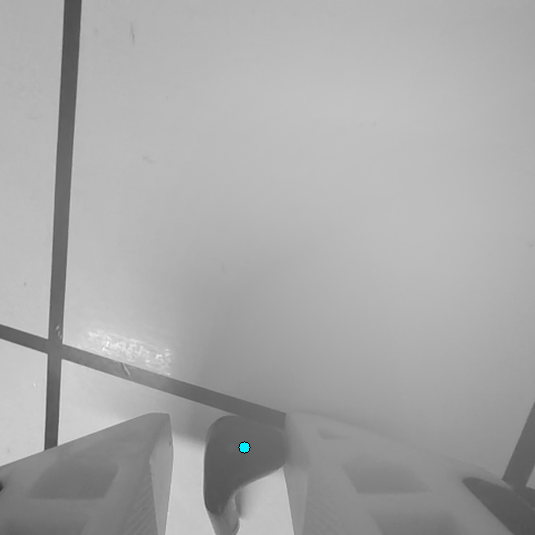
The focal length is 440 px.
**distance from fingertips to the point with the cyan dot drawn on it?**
7 mm

